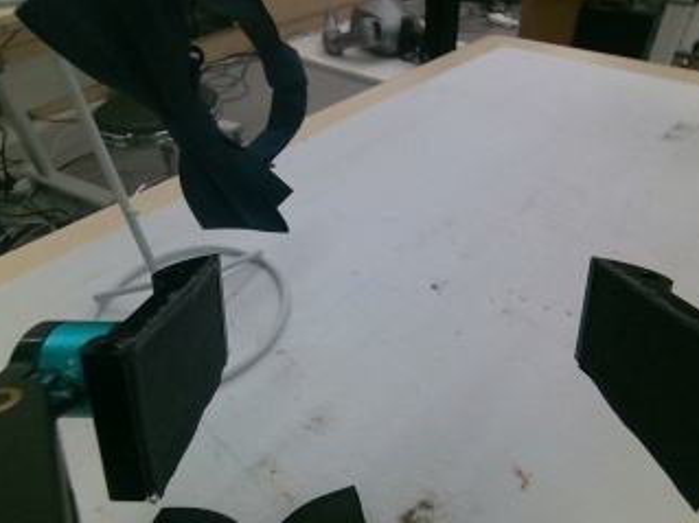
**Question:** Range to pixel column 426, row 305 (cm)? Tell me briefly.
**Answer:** The camera is 32.1 centimeters from pixel column 426, row 305.

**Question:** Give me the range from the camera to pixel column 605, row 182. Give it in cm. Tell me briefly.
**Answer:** I'd estimate 41.8 centimeters.

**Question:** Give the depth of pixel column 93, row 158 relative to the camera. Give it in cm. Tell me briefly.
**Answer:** Approximately 189.2 centimeters.

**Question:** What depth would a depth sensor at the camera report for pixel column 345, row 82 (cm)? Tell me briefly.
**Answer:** Maybe 235.8 centimeters.

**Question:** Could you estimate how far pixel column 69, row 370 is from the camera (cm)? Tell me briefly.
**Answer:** The camera is 7.5 centimeters from pixel column 69, row 370.

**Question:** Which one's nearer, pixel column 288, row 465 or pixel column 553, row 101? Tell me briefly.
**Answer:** Pixel column 288, row 465 is closer to the camera.

